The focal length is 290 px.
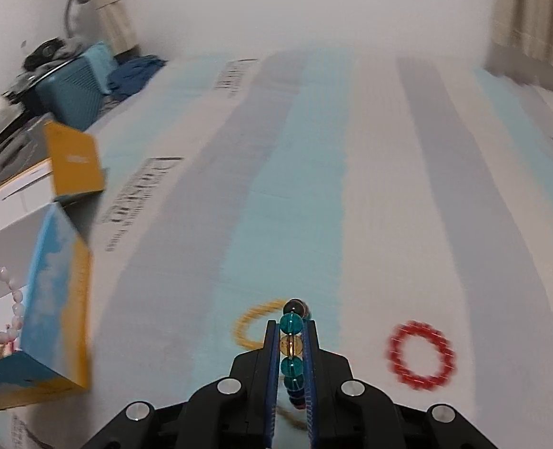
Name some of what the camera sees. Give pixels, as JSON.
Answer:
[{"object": "multicoloured bracelet", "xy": [292, 357]}]

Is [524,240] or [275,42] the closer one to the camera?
[524,240]

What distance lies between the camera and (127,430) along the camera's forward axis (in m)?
0.05

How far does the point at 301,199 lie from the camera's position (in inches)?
17.24

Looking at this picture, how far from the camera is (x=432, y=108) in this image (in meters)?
0.63

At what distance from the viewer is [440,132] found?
1.831 ft

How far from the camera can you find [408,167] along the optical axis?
0.48m

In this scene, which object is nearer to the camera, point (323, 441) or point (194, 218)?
point (323, 441)

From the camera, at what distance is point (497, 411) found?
18.8cm

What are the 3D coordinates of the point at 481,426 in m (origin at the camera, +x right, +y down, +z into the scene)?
(0.202, 0.193, 0.183)

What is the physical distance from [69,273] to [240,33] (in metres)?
1.03

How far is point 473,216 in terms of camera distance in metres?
0.38

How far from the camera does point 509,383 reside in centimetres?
20.4

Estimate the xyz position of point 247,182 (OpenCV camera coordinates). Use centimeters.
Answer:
(-4.8, -7.0, 48.4)

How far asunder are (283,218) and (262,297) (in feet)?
0.42

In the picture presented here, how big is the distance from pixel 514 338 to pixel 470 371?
79 mm

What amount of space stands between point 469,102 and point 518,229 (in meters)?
0.50

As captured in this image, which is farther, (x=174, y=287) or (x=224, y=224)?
(x=224, y=224)
